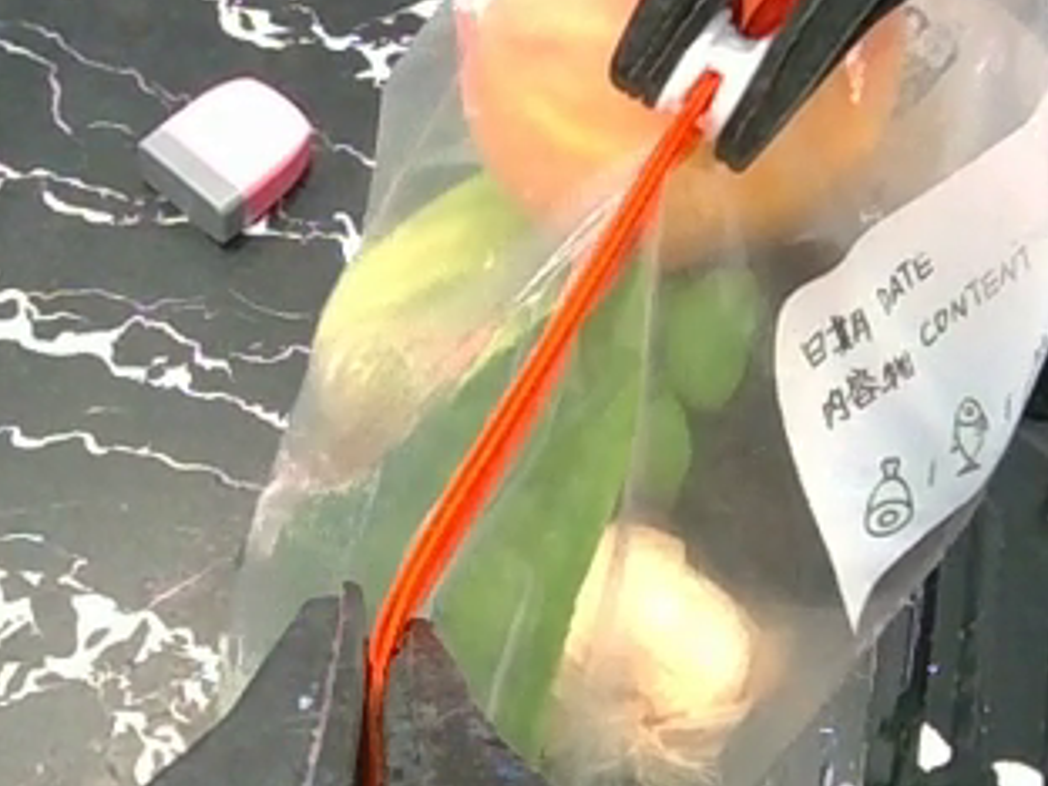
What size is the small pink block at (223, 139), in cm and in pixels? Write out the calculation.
True size ~ 4.8 cm
Endpoints: (190, 104), (281, 203)
Size in pixels = sqrt((281 - 190)**2 + (203 - 104)**2) = 134 px
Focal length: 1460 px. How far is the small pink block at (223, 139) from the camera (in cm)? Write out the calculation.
Depth = focal length * true size / size in pixels = 1460 * 4.8 / 134 = 52.3 cm
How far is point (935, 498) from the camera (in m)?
0.231
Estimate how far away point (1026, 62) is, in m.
0.237
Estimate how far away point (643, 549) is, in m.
0.206
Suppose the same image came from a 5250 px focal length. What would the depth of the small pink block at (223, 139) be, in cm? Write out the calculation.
Depth = focal length * true size / size in pixels = 5250 * 4.8 / 134 = 188.1 cm
